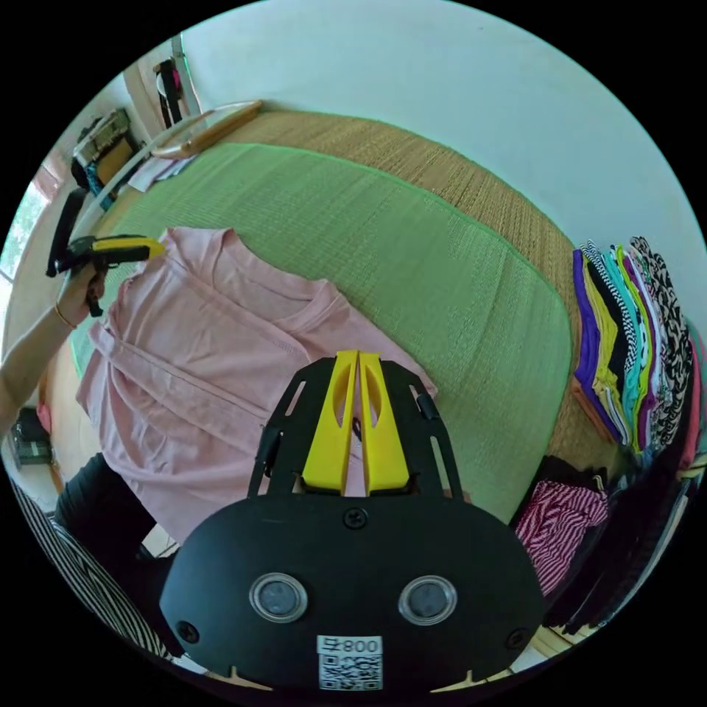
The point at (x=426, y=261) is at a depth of 0.384 meters.
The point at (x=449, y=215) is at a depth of 0.409 meters.
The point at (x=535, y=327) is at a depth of 0.374 meters.
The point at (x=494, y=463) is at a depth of 0.322 meters.
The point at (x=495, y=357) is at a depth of 0.357 meters.
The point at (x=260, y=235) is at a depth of 0.381 meters.
